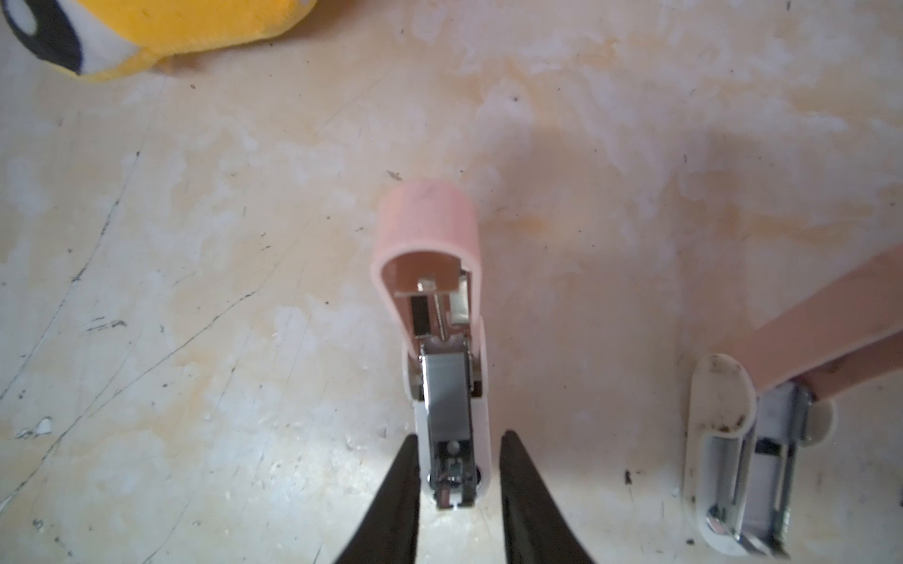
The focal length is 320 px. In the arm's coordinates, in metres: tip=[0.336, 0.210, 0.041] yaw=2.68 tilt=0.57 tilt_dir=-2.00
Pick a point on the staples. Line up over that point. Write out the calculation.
Staples: at (447, 390)
Going straight down, the gripper lands at: (454, 443)
Error right in the image: about -0.003 m
Error up in the image: about 0.017 m
Image right, in the arm's axes = (cos(yaw), sin(yaw)) = (cos(2.68), sin(2.68)) = (-0.895, 0.445)
Image up, in the arm's axes = (-sin(yaw), cos(yaw)) = (-0.445, -0.895)
Move = error right * image right + error up * image up = -0.003 * (-0.895, 0.445) + 0.017 * (-0.445, -0.895) = (-0.005, -0.017) m
Target = tip + move = (0.336, 0.210) + (-0.005, -0.017) = (0.331, 0.193) m
Distance to move = sqrt((-0.005)^2 + (-0.017)^2) = 0.018 m
Lined up to begin with (within 0.02 m)? 0.018 < 0.02, so yes
